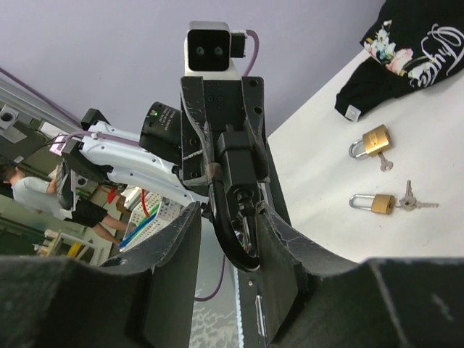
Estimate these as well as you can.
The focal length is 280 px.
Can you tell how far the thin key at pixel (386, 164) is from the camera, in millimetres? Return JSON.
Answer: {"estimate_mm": 460}
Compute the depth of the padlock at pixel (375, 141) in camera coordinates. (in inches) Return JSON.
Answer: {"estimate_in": 18.9}
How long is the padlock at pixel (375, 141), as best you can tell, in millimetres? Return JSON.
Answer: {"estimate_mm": 75}
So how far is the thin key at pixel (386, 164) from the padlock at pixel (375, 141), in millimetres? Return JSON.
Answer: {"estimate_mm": 46}
